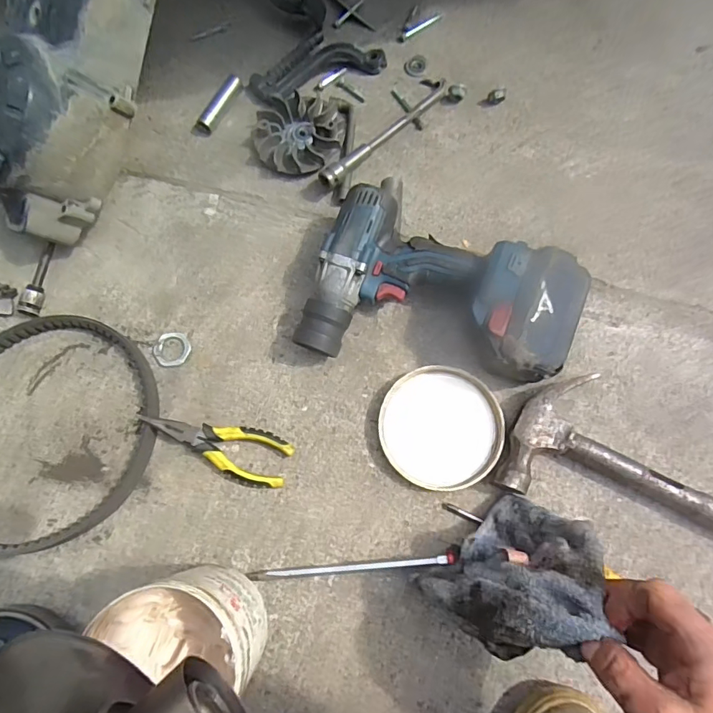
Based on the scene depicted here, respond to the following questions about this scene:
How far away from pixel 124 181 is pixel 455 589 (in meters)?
0.572

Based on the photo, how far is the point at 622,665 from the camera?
279mm

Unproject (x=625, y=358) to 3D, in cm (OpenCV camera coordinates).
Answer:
(28.5, 0.2, 50.4)

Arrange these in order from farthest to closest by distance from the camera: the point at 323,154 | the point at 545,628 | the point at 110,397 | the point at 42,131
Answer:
1. the point at 323,154
2. the point at 110,397
3. the point at 42,131
4. the point at 545,628

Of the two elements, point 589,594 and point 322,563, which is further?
point 322,563

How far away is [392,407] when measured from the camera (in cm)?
48.7

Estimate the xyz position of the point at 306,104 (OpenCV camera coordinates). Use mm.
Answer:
(-60, -303, 573)

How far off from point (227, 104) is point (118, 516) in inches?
19.26

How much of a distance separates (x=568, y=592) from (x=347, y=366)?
286 mm

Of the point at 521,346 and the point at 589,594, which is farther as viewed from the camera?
the point at 521,346

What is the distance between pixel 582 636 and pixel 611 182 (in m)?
0.484

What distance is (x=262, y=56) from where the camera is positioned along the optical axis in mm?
633

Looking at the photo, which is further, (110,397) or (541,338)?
(110,397)

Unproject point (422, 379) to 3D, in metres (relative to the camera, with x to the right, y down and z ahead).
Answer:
(0.069, 0.024, 0.498)

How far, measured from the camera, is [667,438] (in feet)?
1.578

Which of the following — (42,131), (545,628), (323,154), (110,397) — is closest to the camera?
(545,628)

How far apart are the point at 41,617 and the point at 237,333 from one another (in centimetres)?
30.9

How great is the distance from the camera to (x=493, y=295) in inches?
17.58

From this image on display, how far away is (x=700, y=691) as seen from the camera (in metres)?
0.258

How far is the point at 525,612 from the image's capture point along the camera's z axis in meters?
0.325

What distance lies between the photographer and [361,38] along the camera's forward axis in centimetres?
62.2

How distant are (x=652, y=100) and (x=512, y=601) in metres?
0.603

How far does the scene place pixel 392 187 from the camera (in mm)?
540
